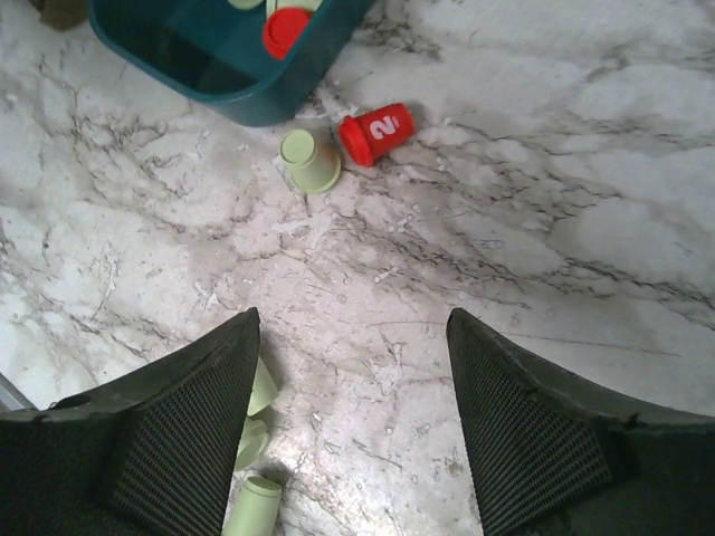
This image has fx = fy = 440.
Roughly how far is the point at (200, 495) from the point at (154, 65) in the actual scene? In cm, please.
About 34 centimetres.
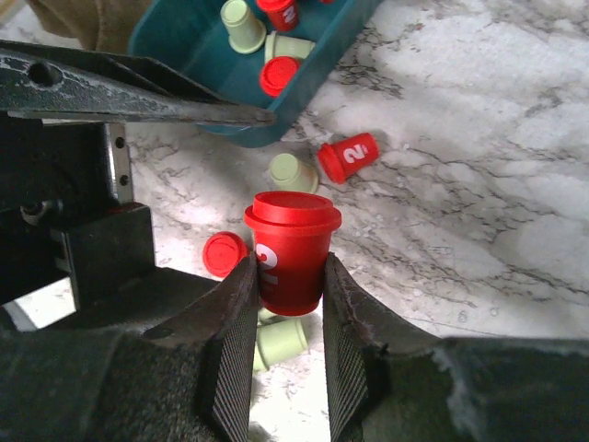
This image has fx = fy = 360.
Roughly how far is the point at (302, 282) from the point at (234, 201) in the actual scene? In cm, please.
About 21 centimetres.
